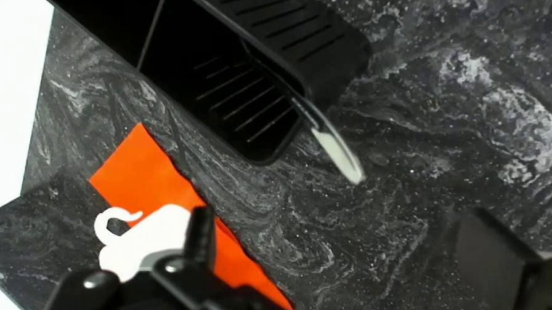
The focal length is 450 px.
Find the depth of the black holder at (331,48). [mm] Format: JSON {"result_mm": 258}
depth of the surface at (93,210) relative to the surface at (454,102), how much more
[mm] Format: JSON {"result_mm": 257}
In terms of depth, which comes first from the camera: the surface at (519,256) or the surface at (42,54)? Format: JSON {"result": "surface at (519,256)"}
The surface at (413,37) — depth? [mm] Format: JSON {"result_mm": 293}
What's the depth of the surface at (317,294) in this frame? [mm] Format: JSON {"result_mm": 429}
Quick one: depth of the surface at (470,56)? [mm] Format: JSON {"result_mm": 282}
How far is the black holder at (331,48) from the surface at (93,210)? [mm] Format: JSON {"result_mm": 415}
